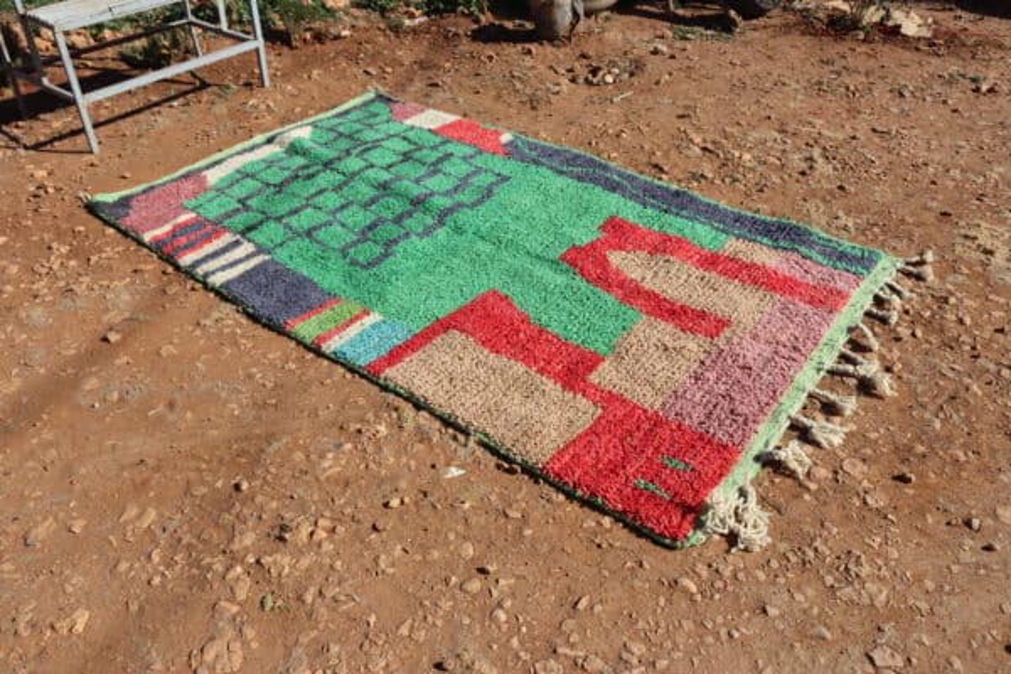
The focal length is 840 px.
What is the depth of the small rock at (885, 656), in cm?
236.5
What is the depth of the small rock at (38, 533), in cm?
274.9
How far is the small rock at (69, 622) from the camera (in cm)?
247.7
